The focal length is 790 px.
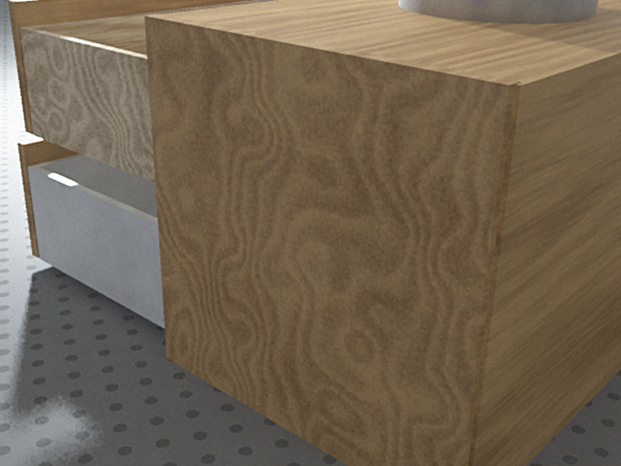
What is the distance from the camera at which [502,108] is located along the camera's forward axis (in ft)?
1.378

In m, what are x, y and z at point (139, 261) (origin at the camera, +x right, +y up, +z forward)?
(-0.160, -0.026, 0.743)

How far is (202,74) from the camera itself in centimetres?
57.6

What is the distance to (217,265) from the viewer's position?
2.068 ft

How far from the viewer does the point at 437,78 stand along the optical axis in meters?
0.442

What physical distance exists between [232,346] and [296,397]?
73 mm

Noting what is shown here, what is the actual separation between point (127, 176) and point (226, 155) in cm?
37.6

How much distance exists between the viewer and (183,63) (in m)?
0.587

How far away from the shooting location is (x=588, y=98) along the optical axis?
48.7cm

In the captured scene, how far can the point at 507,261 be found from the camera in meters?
0.465

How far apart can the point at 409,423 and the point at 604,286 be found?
20.0 centimetres

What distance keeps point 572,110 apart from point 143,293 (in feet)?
1.449

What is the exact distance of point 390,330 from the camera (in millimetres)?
523

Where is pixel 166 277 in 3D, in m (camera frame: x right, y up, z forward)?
(-0.124, -0.038, 0.685)

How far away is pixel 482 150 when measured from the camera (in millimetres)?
436

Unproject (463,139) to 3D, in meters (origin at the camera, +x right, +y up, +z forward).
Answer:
(0.085, 0.052, 0.442)
